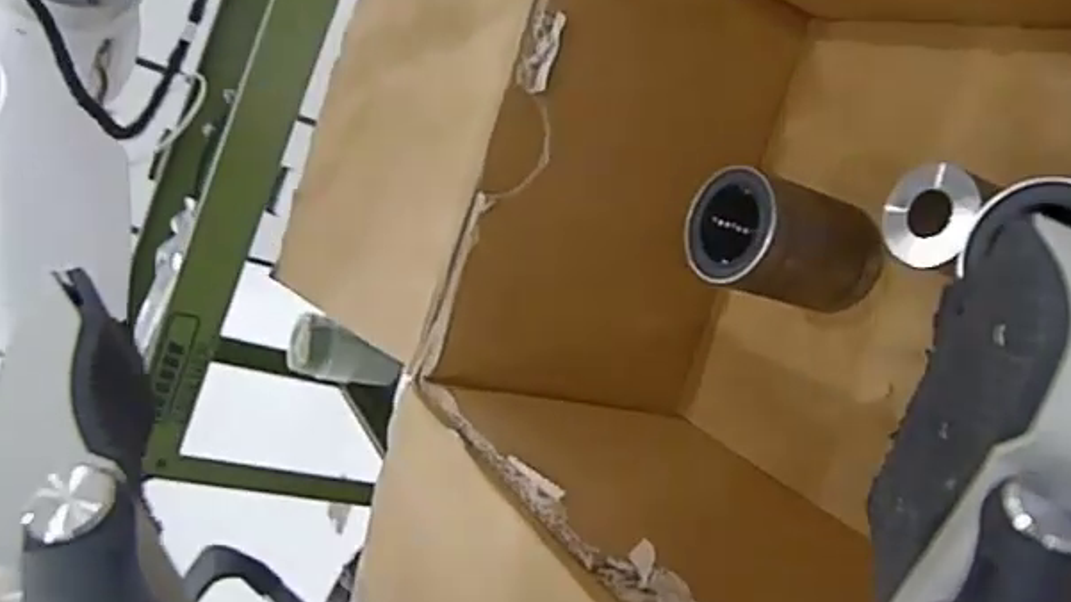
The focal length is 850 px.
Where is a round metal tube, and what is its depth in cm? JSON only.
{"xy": [768, 237], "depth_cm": 33.1}
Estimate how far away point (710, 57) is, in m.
0.410
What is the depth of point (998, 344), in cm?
8.7
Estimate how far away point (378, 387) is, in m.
1.158
